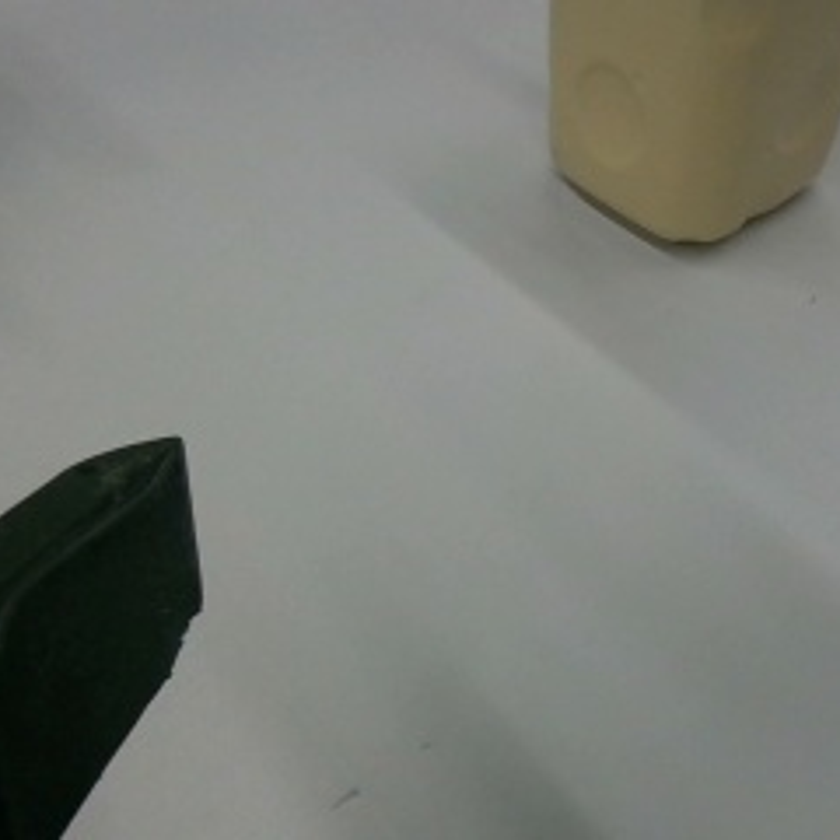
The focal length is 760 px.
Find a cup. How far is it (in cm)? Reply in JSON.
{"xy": [705, 106], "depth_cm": 21.5}
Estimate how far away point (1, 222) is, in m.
0.29
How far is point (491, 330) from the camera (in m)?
0.24
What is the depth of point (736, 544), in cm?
19.1
